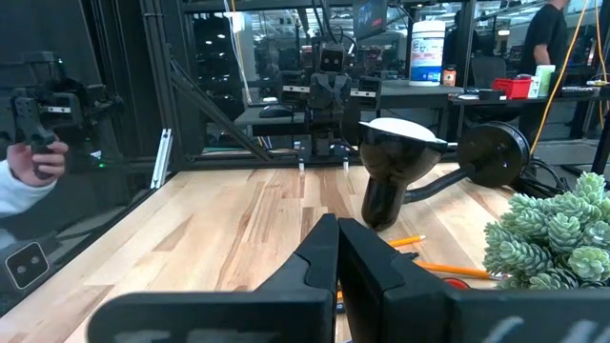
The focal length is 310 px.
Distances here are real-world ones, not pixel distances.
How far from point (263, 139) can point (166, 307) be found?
3.478 feet

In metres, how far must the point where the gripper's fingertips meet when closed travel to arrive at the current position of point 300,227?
0.385

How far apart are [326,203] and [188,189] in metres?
0.303

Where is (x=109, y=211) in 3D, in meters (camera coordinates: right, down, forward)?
(-0.367, 0.072, 0.558)

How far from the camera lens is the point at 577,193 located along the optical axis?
255mm

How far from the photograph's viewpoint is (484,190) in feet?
1.937

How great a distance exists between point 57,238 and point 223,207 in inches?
9.45

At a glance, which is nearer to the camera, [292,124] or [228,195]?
[228,195]

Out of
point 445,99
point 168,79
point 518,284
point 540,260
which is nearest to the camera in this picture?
point 540,260

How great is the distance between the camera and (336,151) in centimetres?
77.4

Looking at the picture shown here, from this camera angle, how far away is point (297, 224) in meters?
0.497

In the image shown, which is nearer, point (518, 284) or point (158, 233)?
point (518, 284)

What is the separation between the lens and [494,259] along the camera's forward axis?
0.913 feet

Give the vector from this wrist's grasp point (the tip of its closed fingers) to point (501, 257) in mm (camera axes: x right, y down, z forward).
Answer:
(140, 49, 133)

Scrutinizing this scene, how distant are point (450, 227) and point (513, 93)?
2.330 metres

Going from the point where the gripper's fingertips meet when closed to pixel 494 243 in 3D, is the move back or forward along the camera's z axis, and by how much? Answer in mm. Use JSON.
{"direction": "forward", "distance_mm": 152}

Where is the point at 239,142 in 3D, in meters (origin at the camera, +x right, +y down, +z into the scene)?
(-0.173, -0.071, 0.752)

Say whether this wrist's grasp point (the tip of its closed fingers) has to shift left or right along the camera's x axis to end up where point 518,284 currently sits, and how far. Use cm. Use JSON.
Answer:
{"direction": "right", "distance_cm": 15.9}

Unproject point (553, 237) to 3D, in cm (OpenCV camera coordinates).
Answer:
(18.0, 4.9, 22.8)

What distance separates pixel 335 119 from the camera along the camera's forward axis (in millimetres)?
682

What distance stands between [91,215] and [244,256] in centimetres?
32.7

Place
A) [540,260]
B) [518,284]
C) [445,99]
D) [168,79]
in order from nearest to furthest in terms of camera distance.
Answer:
[540,260] < [518,284] < [168,79] < [445,99]

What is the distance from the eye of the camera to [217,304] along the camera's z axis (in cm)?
3.5

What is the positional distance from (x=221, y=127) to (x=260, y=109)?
527 mm

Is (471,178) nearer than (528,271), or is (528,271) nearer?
(528,271)

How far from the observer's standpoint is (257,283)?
0.365m

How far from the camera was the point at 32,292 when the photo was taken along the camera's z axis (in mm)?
358
